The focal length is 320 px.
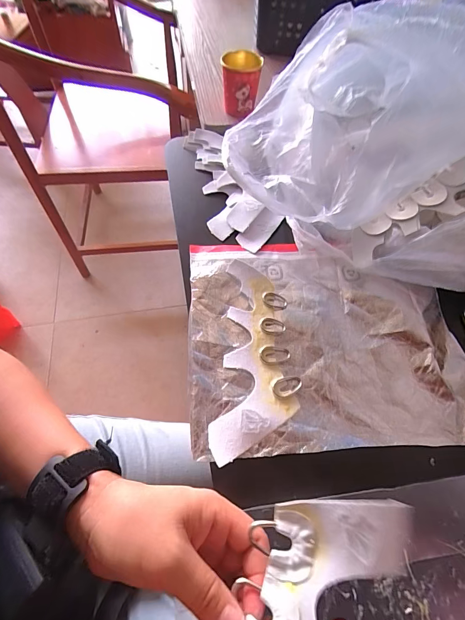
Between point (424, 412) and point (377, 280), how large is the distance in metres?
0.158

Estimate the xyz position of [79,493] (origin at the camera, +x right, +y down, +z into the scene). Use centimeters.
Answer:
(-9.5, 11.3, 19.6)

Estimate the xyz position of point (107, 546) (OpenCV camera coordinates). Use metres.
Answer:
(-0.070, 0.132, 0.178)

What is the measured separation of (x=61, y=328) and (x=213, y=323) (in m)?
0.989

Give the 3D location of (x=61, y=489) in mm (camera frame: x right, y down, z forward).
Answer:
(-106, 111, 197)

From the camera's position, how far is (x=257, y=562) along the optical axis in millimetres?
193

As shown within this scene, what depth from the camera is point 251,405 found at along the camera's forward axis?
30.2cm

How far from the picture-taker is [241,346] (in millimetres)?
339

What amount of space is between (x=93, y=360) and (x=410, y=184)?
1077 mm

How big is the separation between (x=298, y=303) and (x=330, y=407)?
0.393 feet

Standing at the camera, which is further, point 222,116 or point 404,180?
point 222,116

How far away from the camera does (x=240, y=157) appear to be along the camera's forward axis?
42.4 cm

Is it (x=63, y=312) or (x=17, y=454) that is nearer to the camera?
(x=17, y=454)

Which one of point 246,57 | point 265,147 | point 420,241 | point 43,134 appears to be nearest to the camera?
point 420,241

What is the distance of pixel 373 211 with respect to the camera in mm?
363

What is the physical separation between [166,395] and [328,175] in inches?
34.67

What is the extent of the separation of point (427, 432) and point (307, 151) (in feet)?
1.123

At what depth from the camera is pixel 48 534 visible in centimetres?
20.9

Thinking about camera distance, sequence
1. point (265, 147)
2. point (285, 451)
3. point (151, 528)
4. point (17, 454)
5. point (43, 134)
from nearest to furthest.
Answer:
point (151, 528) < point (17, 454) < point (285, 451) < point (265, 147) < point (43, 134)

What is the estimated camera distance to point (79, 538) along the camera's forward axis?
190 mm

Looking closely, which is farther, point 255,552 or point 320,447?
point 320,447

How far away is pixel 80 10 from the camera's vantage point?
1.627 meters

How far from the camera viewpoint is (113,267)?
1.281m
